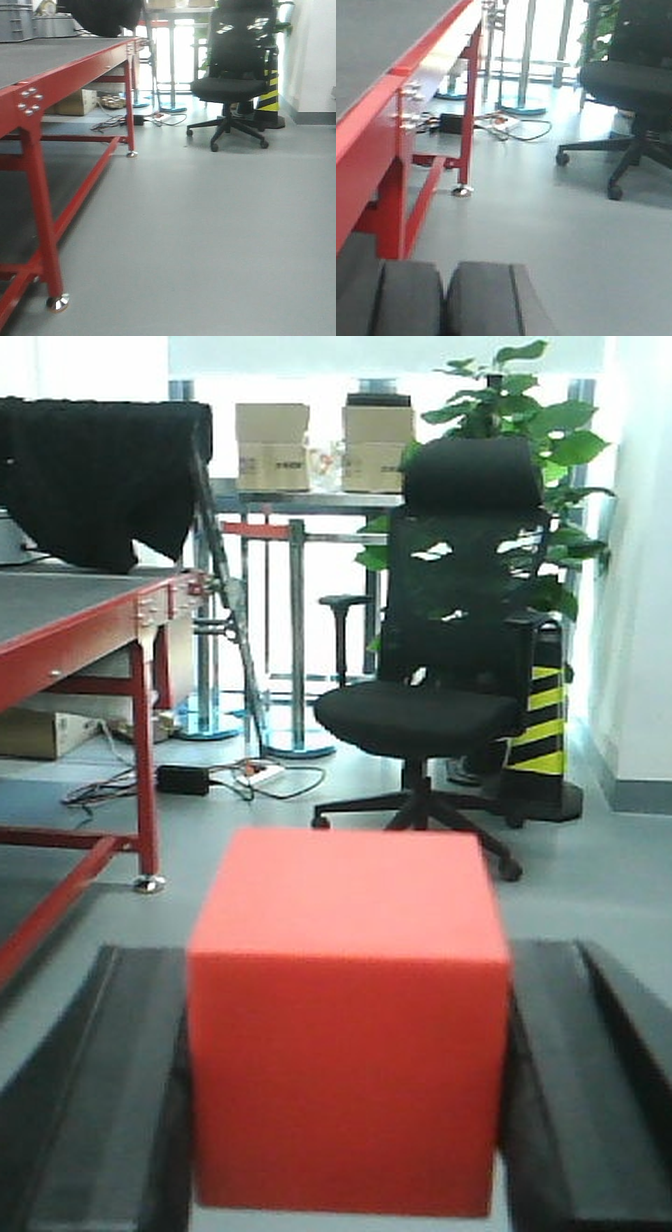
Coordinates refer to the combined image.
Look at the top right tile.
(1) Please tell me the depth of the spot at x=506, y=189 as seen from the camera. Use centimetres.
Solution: 245.4
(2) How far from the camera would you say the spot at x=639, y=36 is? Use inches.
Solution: 108.0
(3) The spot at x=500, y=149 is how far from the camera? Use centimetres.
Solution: 287.0
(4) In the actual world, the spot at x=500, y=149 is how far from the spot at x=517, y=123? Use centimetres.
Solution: 39.9
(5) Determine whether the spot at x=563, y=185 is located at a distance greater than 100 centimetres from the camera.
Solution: Yes.
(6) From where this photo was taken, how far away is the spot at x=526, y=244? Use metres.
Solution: 2.058
